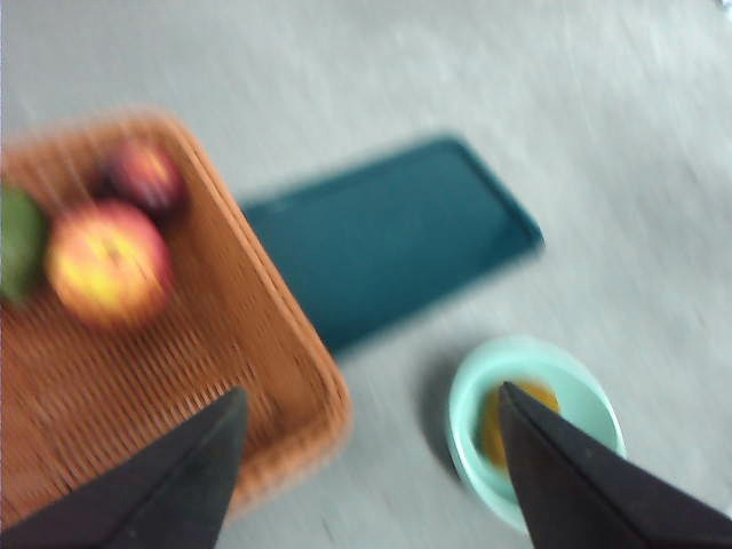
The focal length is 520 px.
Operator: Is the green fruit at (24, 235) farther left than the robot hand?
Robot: yes
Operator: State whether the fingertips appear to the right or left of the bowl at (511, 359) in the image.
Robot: left
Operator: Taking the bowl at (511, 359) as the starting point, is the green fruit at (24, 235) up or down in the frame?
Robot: up
